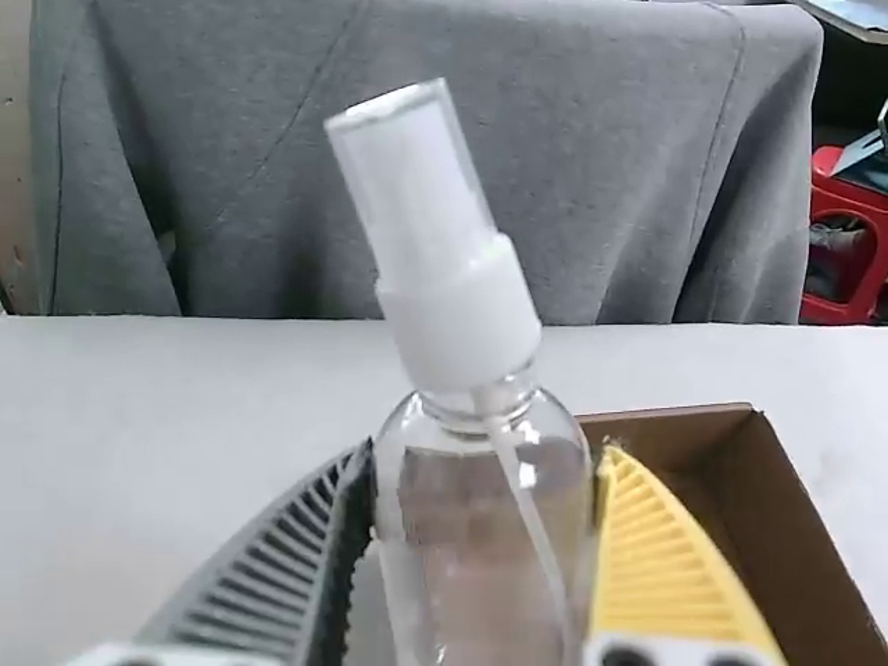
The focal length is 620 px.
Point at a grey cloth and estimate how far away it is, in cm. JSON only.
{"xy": [640, 131], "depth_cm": 34.8}
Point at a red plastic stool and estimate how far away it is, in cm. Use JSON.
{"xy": [834, 197], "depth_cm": 102.4}
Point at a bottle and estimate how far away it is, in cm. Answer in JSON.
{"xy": [486, 493], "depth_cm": 10.1}
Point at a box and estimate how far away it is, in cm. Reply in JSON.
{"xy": [716, 454], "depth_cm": 32.3}
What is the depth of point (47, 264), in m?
0.448
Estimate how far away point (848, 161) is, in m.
1.003
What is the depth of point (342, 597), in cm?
9.3
